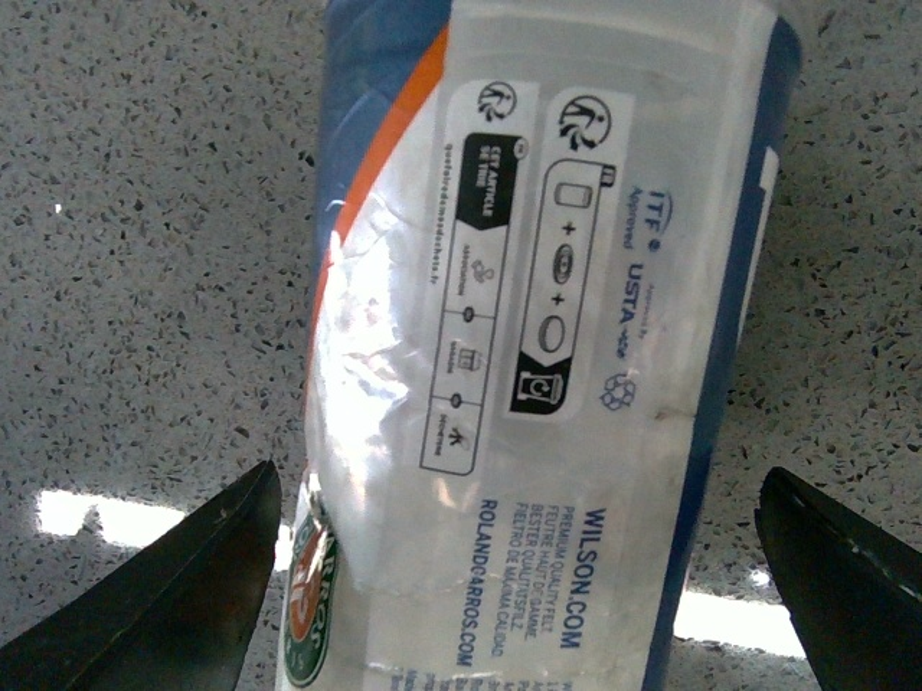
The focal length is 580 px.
Centering the claw on the can located at (549, 360) means moving it 0 cm to the right and 3 cm up.
The round green emblem located at (303, 634) is located 4 cm from the end effector's fingertips.
